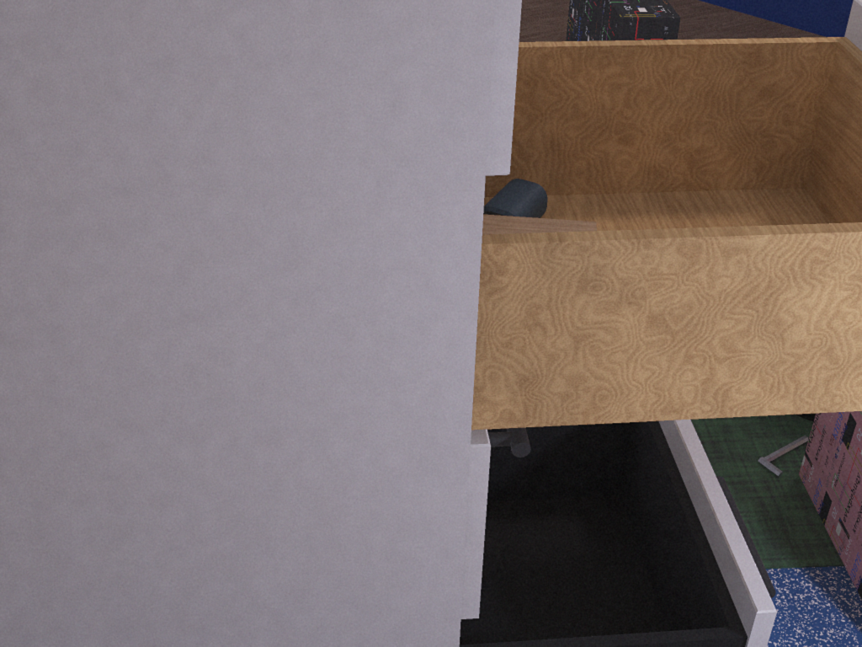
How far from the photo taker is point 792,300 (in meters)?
0.505

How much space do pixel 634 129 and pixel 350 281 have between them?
303mm

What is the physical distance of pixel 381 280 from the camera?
46.3 cm

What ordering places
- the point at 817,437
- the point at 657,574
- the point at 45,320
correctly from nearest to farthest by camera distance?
the point at 45,320 < the point at 657,574 < the point at 817,437

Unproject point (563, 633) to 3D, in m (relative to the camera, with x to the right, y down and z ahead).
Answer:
(0.091, 0.213, 0.766)

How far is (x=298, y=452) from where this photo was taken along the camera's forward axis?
51.3 cm

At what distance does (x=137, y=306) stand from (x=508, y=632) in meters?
0.416

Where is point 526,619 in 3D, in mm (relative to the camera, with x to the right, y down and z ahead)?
(67, 206, 775)

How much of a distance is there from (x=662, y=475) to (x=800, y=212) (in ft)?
0.656

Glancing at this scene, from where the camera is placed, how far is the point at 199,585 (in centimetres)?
55.6

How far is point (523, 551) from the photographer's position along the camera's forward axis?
2.716 ft

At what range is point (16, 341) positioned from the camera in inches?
18.21

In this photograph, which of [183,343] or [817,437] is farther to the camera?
[817,437]

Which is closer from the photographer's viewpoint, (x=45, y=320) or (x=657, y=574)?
(x=45, y=320)

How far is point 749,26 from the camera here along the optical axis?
3.953m

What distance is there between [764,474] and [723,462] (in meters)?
0.034

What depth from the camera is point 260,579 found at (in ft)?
1.831

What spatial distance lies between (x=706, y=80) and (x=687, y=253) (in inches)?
9.35

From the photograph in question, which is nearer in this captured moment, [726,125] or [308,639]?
[308,639]

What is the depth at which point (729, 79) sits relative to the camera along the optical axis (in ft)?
2.242

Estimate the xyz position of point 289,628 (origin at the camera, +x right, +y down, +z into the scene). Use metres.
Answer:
(-0.074, 0.159, 0.582)

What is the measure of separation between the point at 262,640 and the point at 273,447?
5.27 inches

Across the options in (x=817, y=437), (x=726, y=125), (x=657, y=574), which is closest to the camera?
(x=726, y=125)
